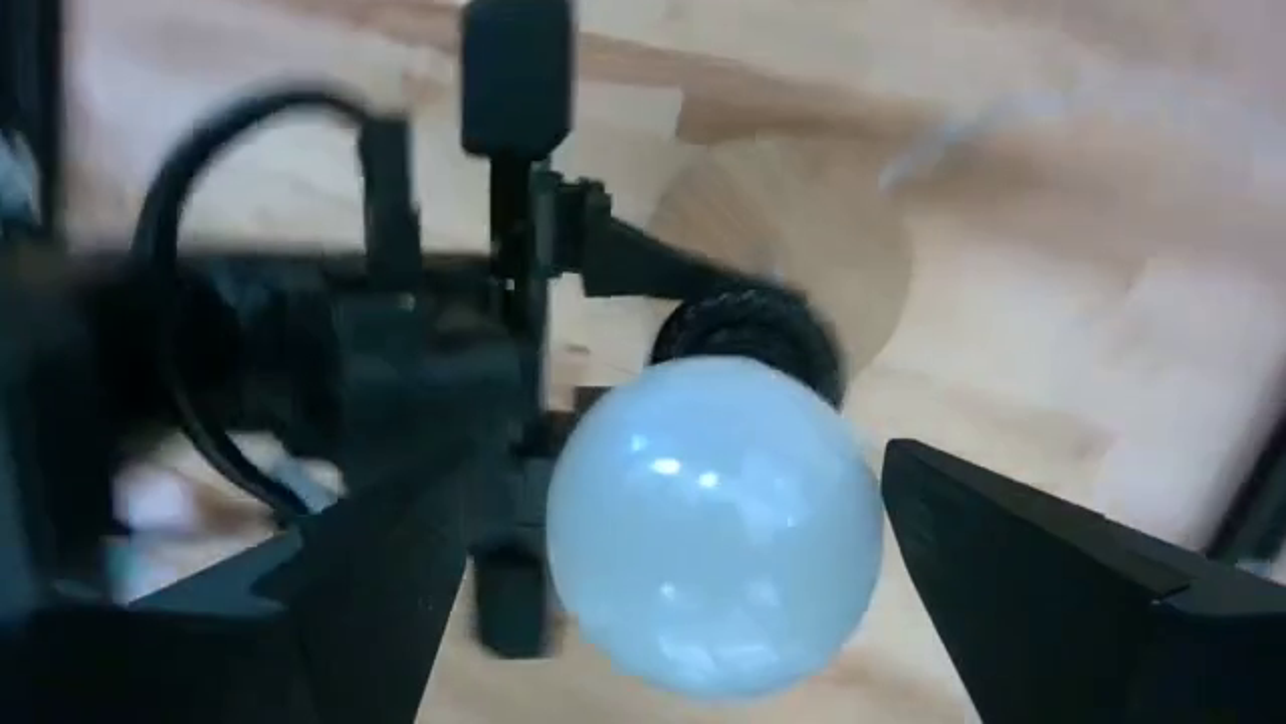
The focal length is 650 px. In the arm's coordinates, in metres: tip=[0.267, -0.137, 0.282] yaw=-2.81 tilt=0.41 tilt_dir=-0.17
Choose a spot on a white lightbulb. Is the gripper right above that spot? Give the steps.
White lightbulb: pixel (716, 525)
Going straight down, the gripper lands at: (702, 470)
Error right in the image ≈ 0.005 m
Error up in the image ≈ -0.003 m
Image right, in the arm's axes = (cos(yaw), sin(yaw)) = (cos(-2.81), sin(-2.81)) = (-0.946, -0.326)
Image up, in the arm's axes = (-sin(yaw), cos(yaw)) = (0.326, -0.946)
Move = error right × image right + error up × image up = 0.005 × (-0.946, -0.326) + (-0.003) × (0.326, -0.946) = (-0.006, 0.001) m
Goal = tip + move = (0.267, -0.137) + (-0.006, 0.001) = (0.261, -0.136) m
Length of the move = √((-0.006)² + 0.001²) = 0.006 m
Lined up (within 0.02 m)? 0.006 < 0.02, so yes
